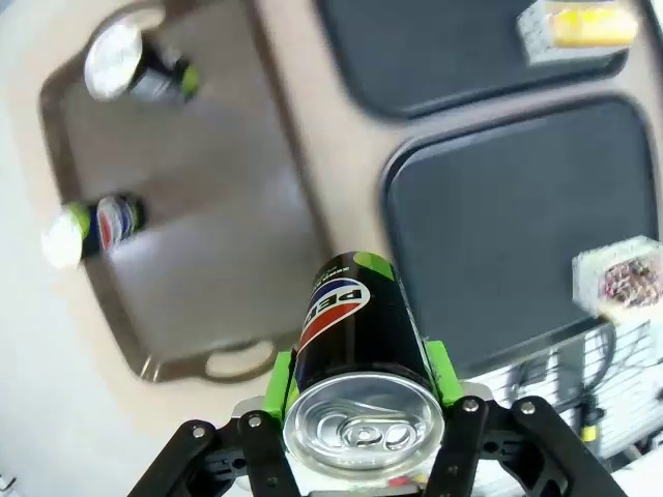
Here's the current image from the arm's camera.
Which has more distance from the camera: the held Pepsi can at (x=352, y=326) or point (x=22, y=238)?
point (x=22, y=238)
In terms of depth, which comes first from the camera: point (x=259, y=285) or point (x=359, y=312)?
point (x=359, y=312)
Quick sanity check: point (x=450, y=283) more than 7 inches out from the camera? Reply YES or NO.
YES.
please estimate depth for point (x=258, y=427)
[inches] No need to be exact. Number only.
4
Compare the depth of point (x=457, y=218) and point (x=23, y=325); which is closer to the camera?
point (x=457, y=218)
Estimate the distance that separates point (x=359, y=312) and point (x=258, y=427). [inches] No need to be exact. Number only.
2
